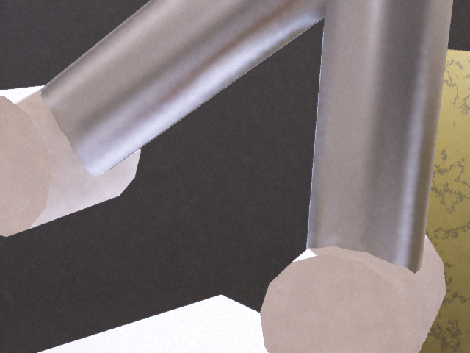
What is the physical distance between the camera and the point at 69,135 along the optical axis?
0.492 metres

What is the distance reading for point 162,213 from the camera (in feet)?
10.184

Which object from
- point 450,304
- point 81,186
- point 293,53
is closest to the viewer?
point 81,186

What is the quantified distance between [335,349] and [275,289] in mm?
53

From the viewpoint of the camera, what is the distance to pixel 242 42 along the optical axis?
451 millimetres

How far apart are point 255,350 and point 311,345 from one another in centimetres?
31.3

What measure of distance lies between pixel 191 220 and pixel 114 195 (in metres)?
2.591

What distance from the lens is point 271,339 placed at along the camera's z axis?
18.34 inches

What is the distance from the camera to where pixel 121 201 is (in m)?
3.019

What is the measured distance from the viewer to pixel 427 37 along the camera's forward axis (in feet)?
1.376

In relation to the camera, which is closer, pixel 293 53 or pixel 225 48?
pixel 225 48

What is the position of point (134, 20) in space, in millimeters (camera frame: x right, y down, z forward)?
(-67, -103, 473)

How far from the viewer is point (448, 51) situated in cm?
94.8

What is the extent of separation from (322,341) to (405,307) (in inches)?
2.35

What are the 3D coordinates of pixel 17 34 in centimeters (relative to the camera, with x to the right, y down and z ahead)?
(-82.7, -53.7, 270.2)

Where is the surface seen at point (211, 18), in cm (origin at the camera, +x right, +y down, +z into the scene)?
(-1.5, -9.9, 44.4)

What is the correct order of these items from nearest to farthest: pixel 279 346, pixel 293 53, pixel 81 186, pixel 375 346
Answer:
pixel 375 346
pixel 279 346
pixel 81 186
pixel 293 53

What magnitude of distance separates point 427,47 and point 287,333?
0.199 metres

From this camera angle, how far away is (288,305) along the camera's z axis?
45.6 cm

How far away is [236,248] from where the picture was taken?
3287mm

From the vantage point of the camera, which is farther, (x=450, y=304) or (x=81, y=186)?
(x=450, y=304)

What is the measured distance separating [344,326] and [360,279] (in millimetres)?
33

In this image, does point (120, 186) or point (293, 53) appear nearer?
point (120, 186)
